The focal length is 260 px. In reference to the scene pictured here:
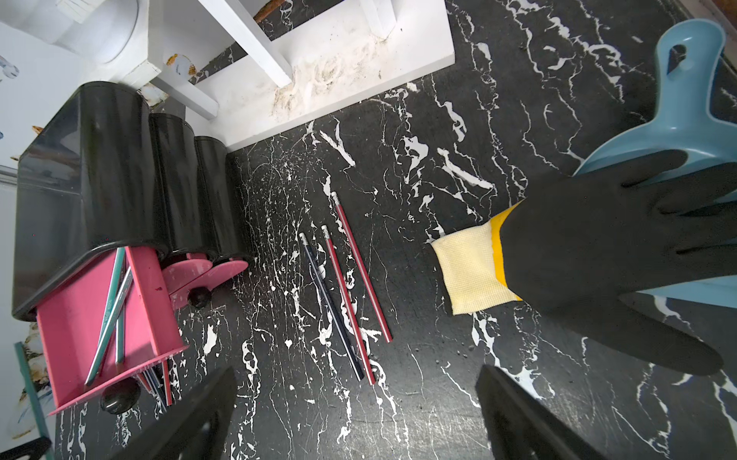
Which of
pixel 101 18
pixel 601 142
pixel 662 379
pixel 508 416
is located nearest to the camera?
pixel 508 416

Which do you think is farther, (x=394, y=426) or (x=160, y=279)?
(x=394, y=426)

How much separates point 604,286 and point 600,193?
2.79 inches

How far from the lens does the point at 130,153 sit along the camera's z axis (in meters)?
0.279

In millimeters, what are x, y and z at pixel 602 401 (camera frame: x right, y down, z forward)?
(209, 133, 218)

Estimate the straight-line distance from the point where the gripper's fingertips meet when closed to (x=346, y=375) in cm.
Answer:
24.1

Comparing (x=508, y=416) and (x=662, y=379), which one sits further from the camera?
(x=662, y=379)

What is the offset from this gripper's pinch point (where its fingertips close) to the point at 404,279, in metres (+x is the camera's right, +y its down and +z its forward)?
(0.053, 0.000, 0.204)

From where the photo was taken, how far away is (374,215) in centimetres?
32.5

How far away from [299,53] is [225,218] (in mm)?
259

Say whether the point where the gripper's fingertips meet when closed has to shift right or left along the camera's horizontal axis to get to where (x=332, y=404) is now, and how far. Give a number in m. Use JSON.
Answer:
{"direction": "left", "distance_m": 0.030}

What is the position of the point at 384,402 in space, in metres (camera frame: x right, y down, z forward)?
(0.030, 0.177, 0.288)

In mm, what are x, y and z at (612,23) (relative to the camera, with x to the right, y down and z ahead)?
(252, -193, 255)

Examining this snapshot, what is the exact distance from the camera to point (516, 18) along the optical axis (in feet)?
0.957

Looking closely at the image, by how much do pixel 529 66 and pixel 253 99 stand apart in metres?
0.386

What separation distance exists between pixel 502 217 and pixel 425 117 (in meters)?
0.151

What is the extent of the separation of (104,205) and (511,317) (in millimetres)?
408

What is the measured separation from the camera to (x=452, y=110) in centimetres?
30.6

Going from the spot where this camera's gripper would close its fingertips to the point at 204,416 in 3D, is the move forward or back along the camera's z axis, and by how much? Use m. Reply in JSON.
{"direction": "back", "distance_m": 0.022}

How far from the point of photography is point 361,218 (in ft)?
1.088

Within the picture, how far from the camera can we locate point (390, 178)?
324 millimetres

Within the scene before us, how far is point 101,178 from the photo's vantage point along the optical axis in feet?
0.838

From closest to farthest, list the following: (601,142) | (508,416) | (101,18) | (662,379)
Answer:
(508,416) → (662,379) → (601,142) → (101,18)

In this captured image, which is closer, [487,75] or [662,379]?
[662,379]

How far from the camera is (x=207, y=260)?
31.2 cm

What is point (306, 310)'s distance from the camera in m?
0.344

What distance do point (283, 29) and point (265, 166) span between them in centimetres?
23.2
